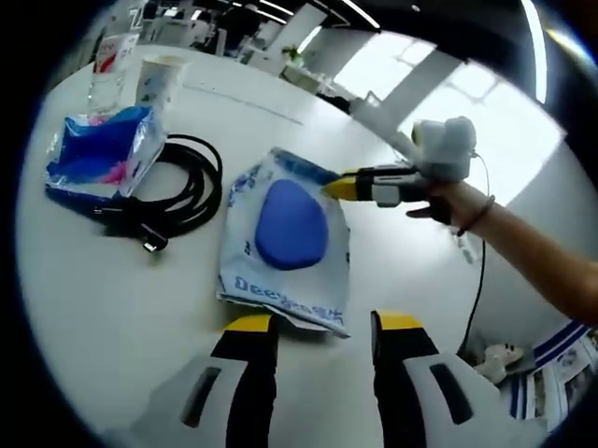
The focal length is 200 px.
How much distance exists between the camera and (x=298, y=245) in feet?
0.564

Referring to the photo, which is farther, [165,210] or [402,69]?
[402,69]

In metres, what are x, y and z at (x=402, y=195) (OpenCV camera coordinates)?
(0.095, -0.039, 0.212)

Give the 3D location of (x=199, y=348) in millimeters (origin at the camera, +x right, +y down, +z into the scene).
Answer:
(-71, 71, 86)

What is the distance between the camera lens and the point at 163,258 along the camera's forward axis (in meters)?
0.103

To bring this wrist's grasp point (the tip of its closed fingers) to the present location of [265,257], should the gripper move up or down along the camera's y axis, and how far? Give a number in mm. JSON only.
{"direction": "up", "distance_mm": 29}

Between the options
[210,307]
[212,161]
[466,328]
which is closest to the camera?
[210,307]

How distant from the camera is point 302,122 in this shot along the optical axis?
43.1 cm

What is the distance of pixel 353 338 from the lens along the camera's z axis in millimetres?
158

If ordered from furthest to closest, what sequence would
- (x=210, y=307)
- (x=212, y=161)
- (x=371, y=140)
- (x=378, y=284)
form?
(x=371, y=140) → (x=378, y=284) → (x=212, y=161) → (x=210, y=307)

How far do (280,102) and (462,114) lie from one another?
2.487 metres

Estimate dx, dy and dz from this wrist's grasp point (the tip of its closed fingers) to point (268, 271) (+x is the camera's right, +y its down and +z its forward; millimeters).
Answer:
(-35, -19, 19)

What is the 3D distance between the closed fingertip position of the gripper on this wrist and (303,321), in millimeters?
15

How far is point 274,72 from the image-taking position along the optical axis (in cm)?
224.9

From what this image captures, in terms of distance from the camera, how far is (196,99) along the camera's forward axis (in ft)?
0.779

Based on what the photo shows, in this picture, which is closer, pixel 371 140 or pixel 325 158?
pixel 325 158

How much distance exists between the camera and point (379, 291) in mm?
220

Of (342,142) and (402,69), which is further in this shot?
(402,69)

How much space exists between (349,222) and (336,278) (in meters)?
0.112

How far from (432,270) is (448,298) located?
0.080 metres

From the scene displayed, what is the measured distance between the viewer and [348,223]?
268 millimetres

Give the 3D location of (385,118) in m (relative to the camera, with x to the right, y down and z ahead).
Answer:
(0.513, -0.868, 1.315)

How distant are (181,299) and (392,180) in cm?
23.0

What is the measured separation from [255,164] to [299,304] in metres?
0.168

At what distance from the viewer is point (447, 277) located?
0.412m

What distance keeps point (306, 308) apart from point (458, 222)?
0.676 ft

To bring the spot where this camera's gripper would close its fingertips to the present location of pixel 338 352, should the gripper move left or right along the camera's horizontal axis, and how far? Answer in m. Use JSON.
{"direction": "right", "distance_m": 0.018}
